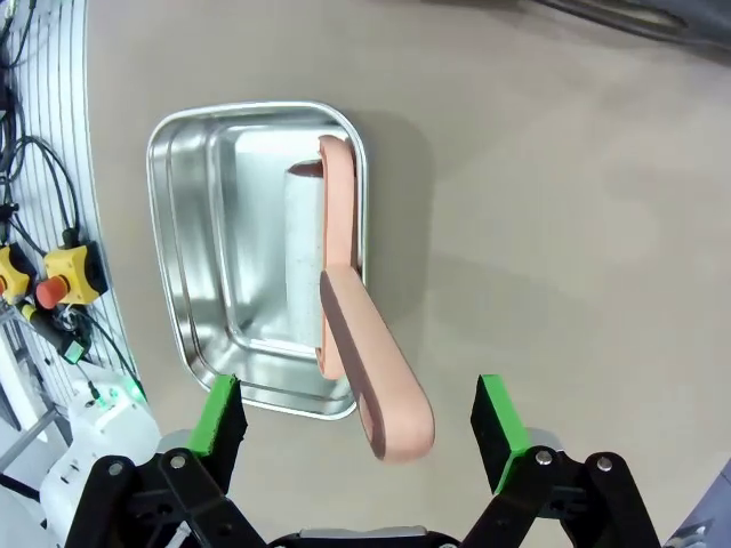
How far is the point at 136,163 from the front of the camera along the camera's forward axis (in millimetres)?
270

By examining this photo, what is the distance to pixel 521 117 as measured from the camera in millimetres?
207

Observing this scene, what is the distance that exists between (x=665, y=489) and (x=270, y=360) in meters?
0.383

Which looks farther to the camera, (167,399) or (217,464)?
(167,399)

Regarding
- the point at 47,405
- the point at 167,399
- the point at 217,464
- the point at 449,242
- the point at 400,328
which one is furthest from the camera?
the point at 47,405

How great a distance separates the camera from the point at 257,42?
0.220 meters

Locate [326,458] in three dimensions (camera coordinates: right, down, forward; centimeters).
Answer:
(-3.8, 15.9, 34.6)

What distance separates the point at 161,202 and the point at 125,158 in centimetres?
9.7

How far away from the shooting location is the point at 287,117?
21.9cm

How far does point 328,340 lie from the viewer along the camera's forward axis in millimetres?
219

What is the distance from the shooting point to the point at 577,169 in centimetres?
21.1

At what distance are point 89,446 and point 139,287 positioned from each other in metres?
0.398

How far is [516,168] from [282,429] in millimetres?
281

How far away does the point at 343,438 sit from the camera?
331mm

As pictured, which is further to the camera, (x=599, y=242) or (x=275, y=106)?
(x=599, y=242)

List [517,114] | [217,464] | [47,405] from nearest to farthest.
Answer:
1. [217,464]
2. [517,114]
3. [47,405]

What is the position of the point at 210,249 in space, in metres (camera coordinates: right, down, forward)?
(-0.110, -0.022, 0.271)

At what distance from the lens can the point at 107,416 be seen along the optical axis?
555mm

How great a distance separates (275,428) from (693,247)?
1.172ft

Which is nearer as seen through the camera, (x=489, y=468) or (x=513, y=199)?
(x=489, y=468)

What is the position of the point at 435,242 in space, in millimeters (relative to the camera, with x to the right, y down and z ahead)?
(41, -24, 247)

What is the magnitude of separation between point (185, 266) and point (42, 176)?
1.537 ft

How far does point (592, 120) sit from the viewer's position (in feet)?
0.648
